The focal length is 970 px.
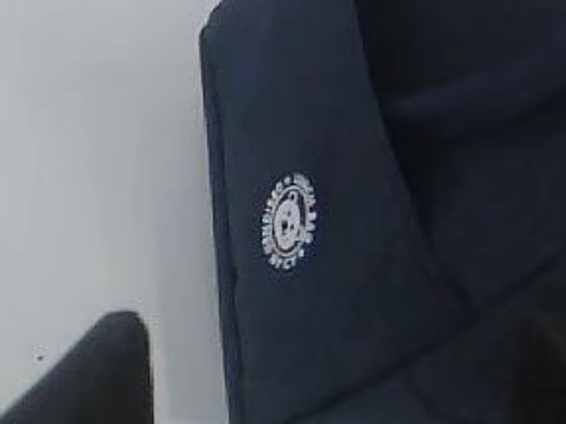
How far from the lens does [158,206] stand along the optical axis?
44.2cm

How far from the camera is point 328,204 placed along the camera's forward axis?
1.004 feet

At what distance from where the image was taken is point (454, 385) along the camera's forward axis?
26.9cm

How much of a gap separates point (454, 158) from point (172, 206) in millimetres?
203

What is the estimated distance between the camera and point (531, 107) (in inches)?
9.59

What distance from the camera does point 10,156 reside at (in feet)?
1.44

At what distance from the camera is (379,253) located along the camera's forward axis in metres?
0.28

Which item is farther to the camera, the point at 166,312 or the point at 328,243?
the point at 166,312

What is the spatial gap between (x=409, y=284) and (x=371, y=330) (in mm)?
21

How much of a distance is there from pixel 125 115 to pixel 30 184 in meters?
0.06

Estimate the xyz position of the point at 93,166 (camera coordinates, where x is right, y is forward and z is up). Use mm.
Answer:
(-86, 446, 21)

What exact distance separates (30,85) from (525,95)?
0.935 ft

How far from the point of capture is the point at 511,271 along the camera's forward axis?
24.5 cm

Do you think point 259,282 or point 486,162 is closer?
point 486,162

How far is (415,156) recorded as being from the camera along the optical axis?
0.912ft

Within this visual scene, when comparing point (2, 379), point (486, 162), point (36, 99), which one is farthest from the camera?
point (36, 99)

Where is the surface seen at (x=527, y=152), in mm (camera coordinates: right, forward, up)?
(62, 245, 15)

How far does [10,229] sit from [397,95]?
0.21 meters

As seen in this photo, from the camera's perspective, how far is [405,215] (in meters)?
0.27

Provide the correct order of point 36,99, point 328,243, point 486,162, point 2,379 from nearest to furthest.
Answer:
point 486,162 < point 328,243 < point 2,379 < point 36,99

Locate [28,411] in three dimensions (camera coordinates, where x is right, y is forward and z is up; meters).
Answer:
(-0.024, 0.097, -0.019)

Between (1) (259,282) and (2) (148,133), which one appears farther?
(2) (148,133)

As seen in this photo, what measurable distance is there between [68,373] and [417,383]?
0.602 feet
